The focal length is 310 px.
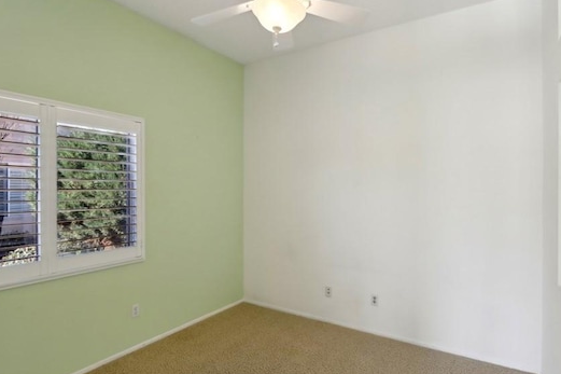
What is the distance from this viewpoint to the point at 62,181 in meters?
2.27

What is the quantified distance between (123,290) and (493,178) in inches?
127

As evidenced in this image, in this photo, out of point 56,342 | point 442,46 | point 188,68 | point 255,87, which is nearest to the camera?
point 56,342

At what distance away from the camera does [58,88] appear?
89.1 inches

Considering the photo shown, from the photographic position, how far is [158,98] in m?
2.97

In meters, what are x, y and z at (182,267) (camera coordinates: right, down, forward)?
(-1.01, 0.83, 3.19)

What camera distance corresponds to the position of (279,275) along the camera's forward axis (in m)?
3.66

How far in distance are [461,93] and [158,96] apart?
2.70 meters

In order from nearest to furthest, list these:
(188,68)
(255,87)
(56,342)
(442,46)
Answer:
(56,342) < (442,46) < (188,68) < (255,87)

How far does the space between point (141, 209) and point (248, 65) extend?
87.4 inches

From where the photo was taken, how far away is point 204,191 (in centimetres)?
344

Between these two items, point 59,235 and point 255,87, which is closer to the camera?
point 59,235

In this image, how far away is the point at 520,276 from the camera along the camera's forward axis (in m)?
2.42

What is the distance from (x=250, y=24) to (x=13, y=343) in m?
3.09

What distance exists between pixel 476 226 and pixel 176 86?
302 centimetres

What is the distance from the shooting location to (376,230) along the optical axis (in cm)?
304

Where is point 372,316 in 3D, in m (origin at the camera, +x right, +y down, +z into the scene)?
(0.90, 1.28, 3.06)

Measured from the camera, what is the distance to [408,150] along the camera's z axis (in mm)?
2886

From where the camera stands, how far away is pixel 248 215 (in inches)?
154

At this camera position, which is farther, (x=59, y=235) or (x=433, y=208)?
(x=433, y=208)

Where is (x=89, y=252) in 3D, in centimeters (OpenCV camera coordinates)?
(-150, 52, 243)

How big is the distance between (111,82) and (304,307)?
292 centimetres

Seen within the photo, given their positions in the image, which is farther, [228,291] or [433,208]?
[228,291]
